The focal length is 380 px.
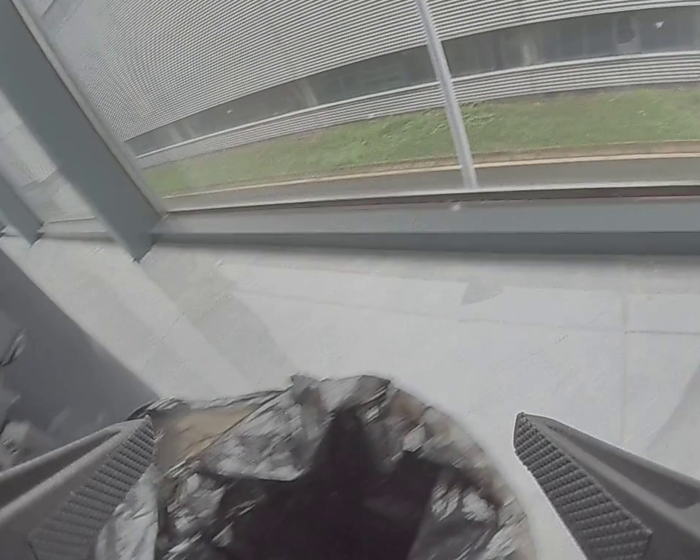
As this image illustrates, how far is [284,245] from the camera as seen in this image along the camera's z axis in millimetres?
811

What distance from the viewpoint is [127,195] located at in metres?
1.000

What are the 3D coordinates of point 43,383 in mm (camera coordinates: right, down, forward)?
(-335, 125, 347)

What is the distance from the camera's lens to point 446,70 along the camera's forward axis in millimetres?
480

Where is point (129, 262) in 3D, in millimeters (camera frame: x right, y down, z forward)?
(-692, -41, 1097)

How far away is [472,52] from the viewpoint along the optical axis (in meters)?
0.447

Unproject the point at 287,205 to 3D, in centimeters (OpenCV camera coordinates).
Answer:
(-13.8, -16.4, 83.2)

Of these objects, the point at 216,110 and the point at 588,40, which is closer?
the point at 588,40

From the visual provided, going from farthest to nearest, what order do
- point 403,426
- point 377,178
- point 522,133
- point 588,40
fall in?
point 377,178
point 522,133
point 588,40
point 403,426

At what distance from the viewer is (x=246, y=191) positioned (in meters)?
0.865

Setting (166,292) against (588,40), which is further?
(166,292)

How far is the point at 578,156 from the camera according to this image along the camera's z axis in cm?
49.5

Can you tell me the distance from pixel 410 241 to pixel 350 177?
0.570ft

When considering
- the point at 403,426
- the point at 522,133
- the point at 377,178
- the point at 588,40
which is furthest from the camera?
the point at 377,178

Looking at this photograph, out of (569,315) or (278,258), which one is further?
(278,258)

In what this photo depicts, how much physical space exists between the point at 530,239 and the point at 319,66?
0.420m

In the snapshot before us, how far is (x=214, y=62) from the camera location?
610 mm

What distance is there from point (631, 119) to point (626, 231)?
0.151 metres

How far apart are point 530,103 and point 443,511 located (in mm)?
495

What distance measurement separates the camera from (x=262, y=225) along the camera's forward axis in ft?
2.738

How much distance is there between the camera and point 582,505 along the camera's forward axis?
0.219 feet

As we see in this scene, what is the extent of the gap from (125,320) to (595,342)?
96.7 cm

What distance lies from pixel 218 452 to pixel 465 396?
320 millimetres
